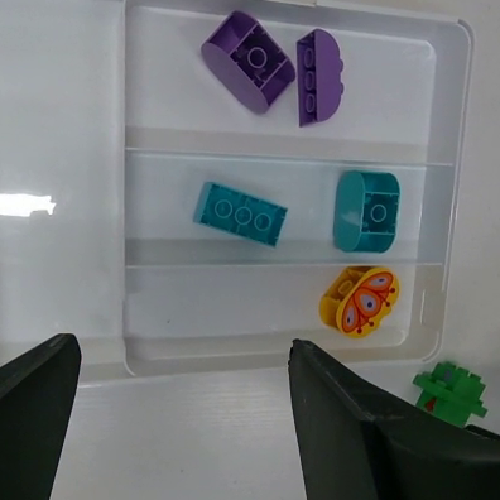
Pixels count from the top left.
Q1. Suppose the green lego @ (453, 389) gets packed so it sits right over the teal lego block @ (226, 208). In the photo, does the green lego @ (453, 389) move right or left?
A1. left

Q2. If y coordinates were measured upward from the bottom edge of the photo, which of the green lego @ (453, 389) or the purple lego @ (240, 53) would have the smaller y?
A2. the green lego

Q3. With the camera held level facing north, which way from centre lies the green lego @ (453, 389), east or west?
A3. east

